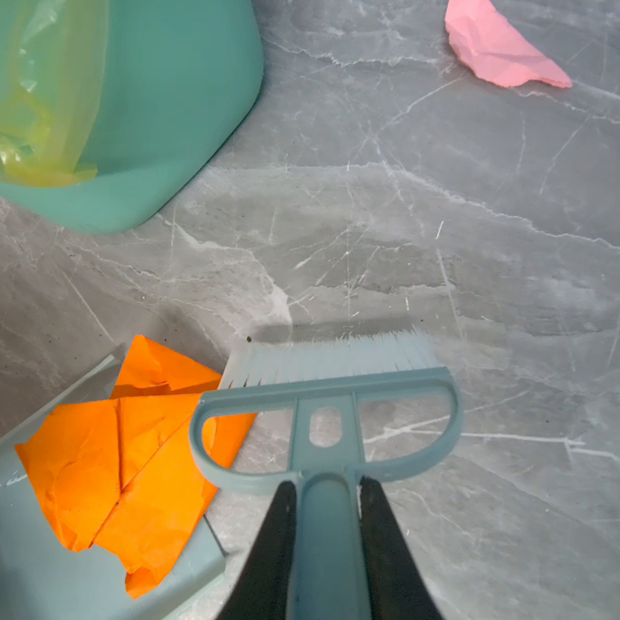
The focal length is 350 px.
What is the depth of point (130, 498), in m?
0.171
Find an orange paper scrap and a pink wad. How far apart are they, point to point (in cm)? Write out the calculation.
Orange paper scrap: at (125, 494), depth ≈ 17.1 cm
Pink wad: at (490, 46), depth ≈ 23.7 cm
Difference in the image plane ≈ 32.7 cm
Depth difference = 23.7 - 17.1 = 6.6 cm
Total distance = sqrt(difference in the image plane^2 + depth difference^2) = sqrt(32.7^2 + 6.6^2) = 33.4 cm
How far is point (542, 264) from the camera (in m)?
0.199
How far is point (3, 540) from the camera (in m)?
0.200
